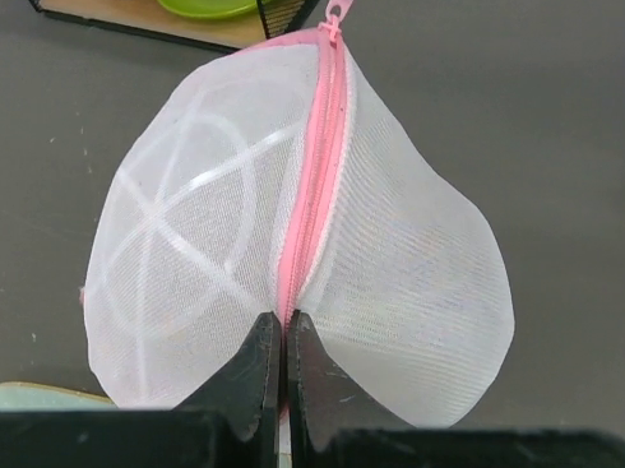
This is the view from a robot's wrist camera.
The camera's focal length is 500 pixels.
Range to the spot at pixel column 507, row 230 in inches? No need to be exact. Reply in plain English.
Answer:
Looking through the camera, the spot at pixel column 507, row 230 is about 13 inches away.
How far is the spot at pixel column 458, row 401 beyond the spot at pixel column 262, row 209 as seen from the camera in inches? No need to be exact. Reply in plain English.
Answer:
The distance from the camera to the spot at pixel column 458, row 401 minus the distance to the spot at pixel column 262, row 209 comes out to 1 inch.
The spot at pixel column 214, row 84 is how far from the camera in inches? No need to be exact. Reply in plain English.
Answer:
The spot at pixel column 214, row 84 appears at a camera distance of 8 inches.
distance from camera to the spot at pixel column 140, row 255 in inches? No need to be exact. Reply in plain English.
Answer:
Looking through the camera, the spot at pixel column 140, row 255 is about 7 inches away.
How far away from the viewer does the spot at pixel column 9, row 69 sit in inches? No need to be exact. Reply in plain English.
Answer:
The spot at pixel column 9, row 69 appears at a camera distance of 20 inches.
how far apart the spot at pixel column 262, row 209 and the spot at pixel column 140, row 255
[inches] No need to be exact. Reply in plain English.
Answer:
The 3D distance between the spot at pixel column 262, row 209 and the spot at pixel column 140, row 255 comes to 2 inches.
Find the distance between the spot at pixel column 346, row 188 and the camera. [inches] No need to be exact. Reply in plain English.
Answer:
Measured from the camera, the spot at pixel column 346, row 188 is 6 inches away.
